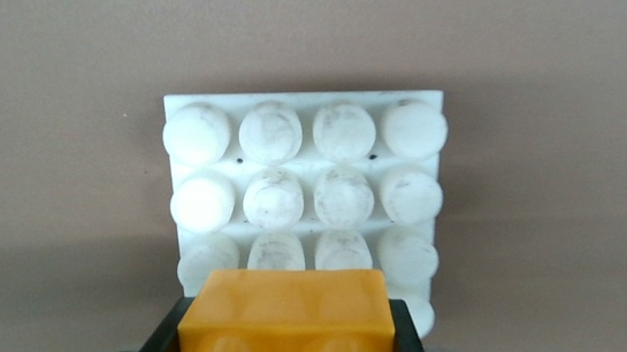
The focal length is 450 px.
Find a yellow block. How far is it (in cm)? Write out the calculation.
Position in the image: (285, 330)
Endpoints: (180, 345), (396, 345)
Size in pixels = 396 − 180 = 216 px
True size ≈ 6.0 cm
Distance from the camera = focal length × true size / size in pixels = 450 × 6.0 / 216 = 12.5 cm
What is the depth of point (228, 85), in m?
0.197
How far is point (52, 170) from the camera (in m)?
0.203
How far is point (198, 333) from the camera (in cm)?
12.2
